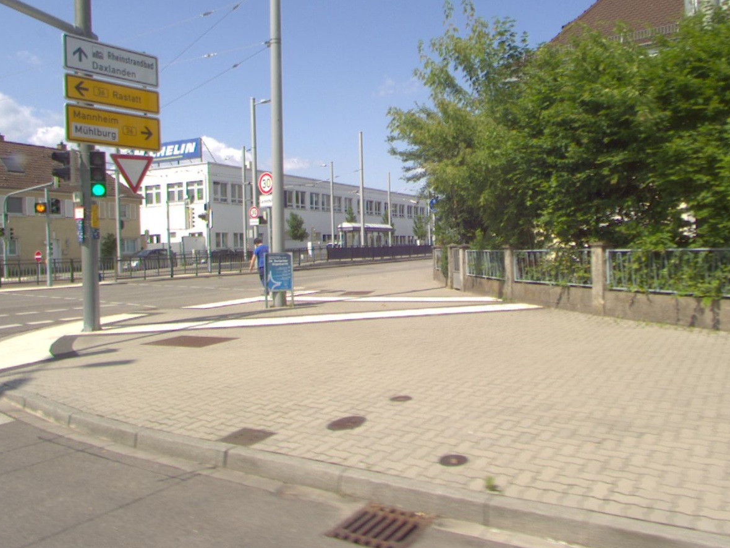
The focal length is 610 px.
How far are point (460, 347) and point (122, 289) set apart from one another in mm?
16149

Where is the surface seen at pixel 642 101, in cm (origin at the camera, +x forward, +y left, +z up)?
(796, -376, 224)

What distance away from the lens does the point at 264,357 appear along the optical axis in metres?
7.98

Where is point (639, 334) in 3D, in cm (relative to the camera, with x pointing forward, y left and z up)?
(849, -390, -83)

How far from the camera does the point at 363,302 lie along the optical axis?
15.0 m

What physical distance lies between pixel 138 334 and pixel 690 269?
899 centimetres

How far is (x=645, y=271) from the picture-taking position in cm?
956

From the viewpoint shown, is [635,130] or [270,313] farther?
[270,313]

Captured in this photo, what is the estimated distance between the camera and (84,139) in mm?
10876

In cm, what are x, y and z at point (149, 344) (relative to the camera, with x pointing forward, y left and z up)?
(951, 330, -103)

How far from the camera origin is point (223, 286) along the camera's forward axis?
23.0 meters

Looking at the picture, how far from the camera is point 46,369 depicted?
780 cm

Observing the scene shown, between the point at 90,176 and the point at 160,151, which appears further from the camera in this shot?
the point at 90,176

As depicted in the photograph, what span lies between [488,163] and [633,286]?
3.85 m

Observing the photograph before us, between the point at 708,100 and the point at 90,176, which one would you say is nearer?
the point at 708,100

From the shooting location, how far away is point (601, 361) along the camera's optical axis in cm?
685

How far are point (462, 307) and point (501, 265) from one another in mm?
2200

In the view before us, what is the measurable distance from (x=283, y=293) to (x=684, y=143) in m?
9.34

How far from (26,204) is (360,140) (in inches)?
993

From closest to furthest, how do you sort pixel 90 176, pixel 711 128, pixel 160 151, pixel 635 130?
pixel 711 128 → pixel 635 130 → pixel 160 151 → pixel 90 176

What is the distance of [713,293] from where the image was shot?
8.35m

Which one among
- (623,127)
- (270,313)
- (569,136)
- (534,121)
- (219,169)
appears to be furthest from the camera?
(219,169)

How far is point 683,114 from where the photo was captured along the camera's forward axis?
27.1 feet
